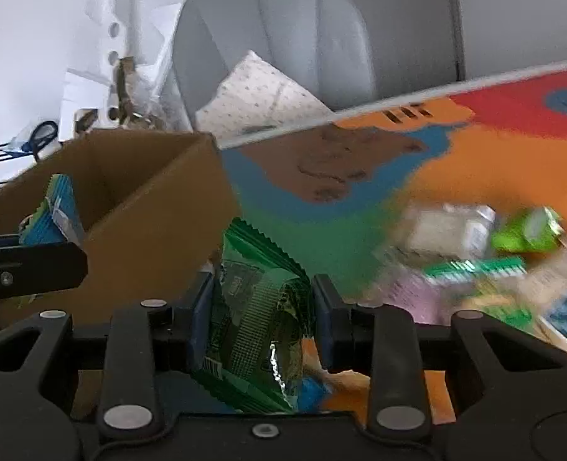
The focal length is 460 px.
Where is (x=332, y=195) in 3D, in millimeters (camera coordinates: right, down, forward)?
(46, -32, 430)

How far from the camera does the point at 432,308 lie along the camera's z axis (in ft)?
0.849

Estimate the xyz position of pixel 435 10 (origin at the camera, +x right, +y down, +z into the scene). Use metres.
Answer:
(0.711, -0.985, 1.885)

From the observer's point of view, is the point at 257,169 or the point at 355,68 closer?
the point at 257,169

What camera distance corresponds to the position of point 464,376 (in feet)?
0.260

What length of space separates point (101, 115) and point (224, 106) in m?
1.013

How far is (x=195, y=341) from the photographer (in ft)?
0.325

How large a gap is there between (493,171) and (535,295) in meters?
0.192

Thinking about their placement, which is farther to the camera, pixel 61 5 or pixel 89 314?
pixel 61 5

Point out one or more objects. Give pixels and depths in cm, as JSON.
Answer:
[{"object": "green foil snack packet", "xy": [262, 322], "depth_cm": 12.5}, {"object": "counter", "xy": [533, 160], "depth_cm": 40.0}]

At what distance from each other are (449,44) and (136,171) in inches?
78.89

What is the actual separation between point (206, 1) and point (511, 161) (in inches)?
36.19

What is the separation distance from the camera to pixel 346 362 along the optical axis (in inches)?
3.94

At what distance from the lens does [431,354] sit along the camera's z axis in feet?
0.302

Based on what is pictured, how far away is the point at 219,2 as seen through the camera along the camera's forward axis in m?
1.060

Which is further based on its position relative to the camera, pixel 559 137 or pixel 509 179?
pixel 559 137

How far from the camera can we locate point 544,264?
256mm

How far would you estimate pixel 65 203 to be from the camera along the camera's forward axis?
0.184 metres
